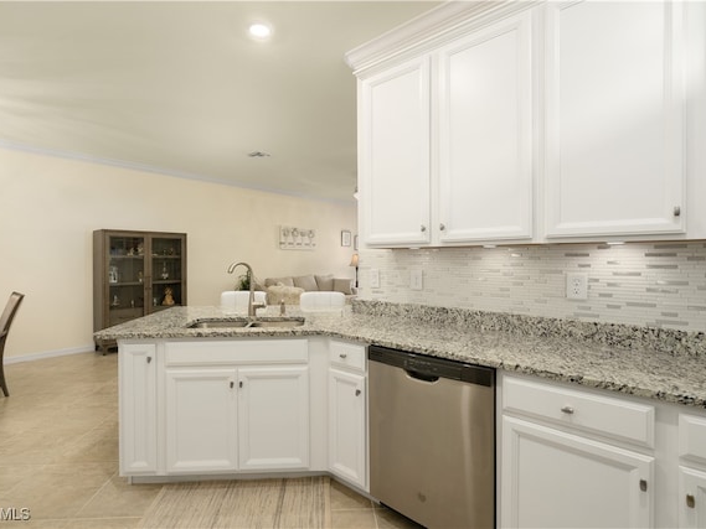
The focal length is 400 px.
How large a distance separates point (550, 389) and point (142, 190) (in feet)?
18.5

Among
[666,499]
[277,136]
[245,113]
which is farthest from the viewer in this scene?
[277,136]

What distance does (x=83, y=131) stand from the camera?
4.00 metres

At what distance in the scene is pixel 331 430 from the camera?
211 centimetres

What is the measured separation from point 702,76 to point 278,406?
2231mm

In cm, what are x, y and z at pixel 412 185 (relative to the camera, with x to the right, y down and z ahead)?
(32, -43, 215)

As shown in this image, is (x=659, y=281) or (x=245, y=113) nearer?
(x=659, y=281)

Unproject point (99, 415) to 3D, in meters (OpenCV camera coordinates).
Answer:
(-2.02, 1.21, 3.10)

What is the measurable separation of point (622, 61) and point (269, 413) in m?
2.21

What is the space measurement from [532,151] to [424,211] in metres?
0.58

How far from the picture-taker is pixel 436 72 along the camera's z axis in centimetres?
206

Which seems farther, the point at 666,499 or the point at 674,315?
the point at 674,315

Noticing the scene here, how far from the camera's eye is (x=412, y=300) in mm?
2491

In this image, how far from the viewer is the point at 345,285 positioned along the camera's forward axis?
7.67 meters

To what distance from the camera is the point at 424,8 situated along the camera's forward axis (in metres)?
2.17

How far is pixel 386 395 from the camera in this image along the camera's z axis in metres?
1.85

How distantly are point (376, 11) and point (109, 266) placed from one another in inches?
176

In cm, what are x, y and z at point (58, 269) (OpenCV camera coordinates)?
(-362, 6, 476)

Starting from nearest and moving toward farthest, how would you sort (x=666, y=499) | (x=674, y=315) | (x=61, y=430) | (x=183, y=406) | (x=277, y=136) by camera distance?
1. (x=666, y=499)
2. (x=674, y=315)
3. (x=183, y=406)
4. (x=61, y=430)
5. (x=277, y=136)

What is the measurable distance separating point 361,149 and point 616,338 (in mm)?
1640

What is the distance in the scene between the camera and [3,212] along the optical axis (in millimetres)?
4330

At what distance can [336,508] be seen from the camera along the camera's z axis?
1.98 meters

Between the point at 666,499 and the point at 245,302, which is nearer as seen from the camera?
the point at 666,499
